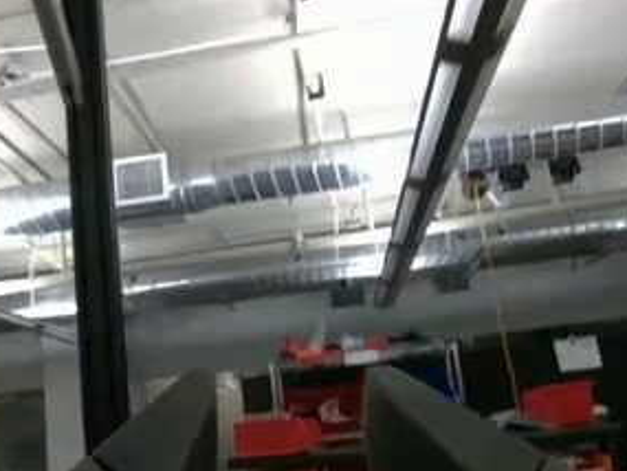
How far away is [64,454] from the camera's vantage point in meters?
4.95

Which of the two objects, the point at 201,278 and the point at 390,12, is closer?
the point at 390,12

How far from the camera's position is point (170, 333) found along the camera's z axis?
5197mm

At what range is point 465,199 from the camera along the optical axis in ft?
16.38

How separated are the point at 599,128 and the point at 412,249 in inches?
45.61

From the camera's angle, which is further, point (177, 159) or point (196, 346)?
point (196, 346)

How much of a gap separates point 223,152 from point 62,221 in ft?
3.35

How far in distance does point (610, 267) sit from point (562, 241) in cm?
53.0

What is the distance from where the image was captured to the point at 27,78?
10.343 ft

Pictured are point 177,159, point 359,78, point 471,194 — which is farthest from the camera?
point 471,194

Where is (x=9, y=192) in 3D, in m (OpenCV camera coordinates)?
(-1.747, -0.250, 3.887)

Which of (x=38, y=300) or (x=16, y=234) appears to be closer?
(x=16, y=234)

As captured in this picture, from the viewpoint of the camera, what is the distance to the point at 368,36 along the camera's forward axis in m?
3.43

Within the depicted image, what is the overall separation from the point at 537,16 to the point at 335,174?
122.9 cm

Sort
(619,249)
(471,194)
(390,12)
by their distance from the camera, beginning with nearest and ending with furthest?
1. (390,12)
2. (471,194)
3. (619,249)

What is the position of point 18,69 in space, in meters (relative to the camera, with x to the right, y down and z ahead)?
(-1.364, -0.769, 3.151)

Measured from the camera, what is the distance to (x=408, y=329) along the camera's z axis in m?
5.21

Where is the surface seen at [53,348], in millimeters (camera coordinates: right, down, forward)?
(-2011, 874, 5221)

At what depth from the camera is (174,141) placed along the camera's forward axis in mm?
4007

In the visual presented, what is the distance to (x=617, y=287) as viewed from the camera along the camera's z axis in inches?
207.36

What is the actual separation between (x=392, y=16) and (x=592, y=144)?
4.712 ft

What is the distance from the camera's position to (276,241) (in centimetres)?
508.9

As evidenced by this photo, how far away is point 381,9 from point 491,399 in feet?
9.09
